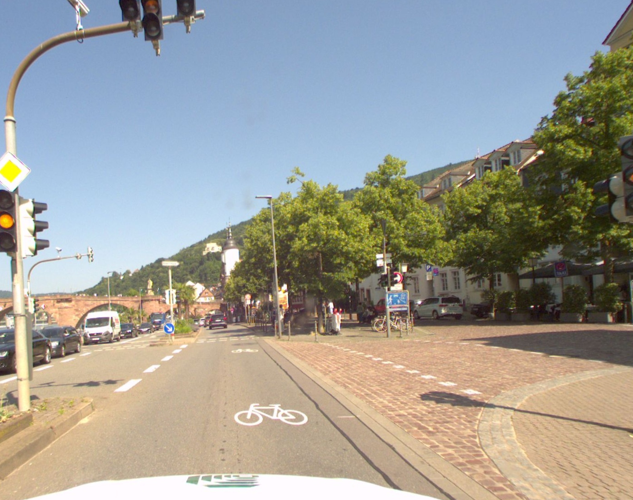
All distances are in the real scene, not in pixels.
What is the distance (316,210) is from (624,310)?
47.4 ft

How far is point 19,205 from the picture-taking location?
5.81 m

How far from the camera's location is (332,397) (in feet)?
24.4

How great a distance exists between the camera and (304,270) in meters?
25.0

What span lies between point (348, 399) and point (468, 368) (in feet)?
13.7

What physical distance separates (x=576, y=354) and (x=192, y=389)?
949 centimetres

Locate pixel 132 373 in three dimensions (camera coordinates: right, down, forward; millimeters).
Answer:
(-4790, 3166, 10719)

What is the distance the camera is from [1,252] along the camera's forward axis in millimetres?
5365

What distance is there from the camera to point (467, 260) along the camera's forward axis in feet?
98.4

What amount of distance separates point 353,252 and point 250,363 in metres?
11.4

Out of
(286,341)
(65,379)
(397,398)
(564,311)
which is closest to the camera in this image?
(397,398)

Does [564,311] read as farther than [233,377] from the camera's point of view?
Yes

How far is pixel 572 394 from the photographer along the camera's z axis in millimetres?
7687

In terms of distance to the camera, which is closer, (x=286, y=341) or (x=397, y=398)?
(x=397, y=398)

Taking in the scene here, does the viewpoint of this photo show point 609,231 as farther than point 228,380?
Yes

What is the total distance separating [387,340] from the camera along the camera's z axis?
19.1 meters

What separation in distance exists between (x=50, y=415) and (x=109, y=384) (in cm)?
421

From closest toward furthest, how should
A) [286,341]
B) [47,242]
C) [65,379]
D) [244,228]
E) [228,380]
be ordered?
[47,242]
[228,380]
[65,379]
[286,341]
[244,228]

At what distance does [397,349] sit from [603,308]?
1328cm

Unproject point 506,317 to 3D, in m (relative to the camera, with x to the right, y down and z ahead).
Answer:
(11.01, 4.16, 29.77)

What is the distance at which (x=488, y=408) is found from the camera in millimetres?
6633

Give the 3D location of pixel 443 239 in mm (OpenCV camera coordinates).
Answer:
(7845, -512, 31882)

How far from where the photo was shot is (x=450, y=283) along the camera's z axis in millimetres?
46272
